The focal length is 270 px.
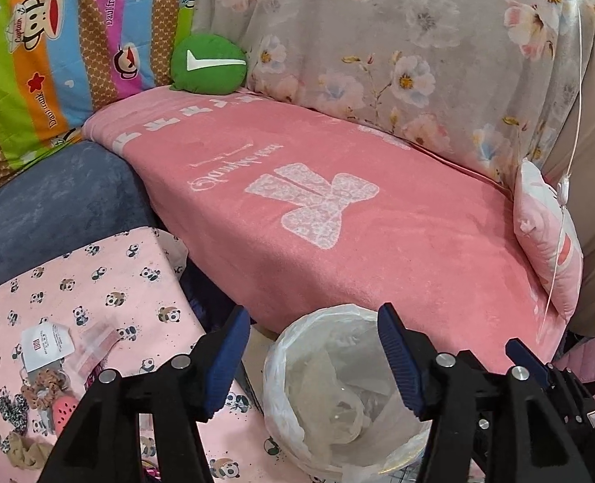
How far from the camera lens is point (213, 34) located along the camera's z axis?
0.932 m

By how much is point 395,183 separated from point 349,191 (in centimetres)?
15.7

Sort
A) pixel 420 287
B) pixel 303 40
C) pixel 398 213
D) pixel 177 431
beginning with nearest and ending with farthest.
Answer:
1. pixel 177 431
2. pixel 420 287
3. pixel 398 213
4. pixel 303 40

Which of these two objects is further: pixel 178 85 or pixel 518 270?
pixel 178 85

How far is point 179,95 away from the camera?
92.9cm

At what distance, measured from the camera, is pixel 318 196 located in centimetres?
55.2

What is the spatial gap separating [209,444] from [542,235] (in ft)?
2.398

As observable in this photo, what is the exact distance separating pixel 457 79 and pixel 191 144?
816 millimetres

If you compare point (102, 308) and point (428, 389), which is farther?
point (102, 308)

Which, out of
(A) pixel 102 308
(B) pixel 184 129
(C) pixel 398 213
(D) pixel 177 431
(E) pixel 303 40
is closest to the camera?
(D) pixel 177 431

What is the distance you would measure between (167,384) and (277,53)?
3.748 feet

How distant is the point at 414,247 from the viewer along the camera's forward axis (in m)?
0.488

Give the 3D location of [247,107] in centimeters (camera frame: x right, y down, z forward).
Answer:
(-19.3, -49.8, 90.5)

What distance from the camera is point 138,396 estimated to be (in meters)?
0.064

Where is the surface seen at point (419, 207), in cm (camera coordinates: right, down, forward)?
(28.7, -8.1, 58.7)

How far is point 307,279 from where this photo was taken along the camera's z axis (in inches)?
17.24

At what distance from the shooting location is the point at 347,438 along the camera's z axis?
40.8cm

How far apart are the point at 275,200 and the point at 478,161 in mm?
722

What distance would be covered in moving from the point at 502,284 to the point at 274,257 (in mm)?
473

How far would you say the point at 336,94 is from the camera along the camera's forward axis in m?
0.899

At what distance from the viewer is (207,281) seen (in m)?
0.661

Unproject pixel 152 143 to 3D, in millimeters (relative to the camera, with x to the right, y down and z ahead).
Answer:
(-399, -264, 623)

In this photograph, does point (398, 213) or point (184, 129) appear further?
point (184, 129)
